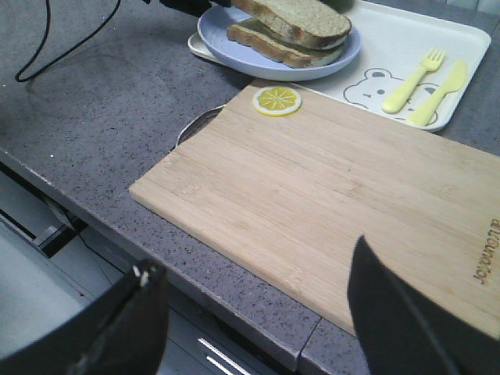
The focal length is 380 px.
The cutting board located at column 282, row 193: nearer than 6 in to the end effector's fingertips? (yes/no) Answer: No
Would the gripper still be short of the pale blue plate located at column 247, row 64 after advancing 36 in in the direction it points? (yes/no) Answer: No
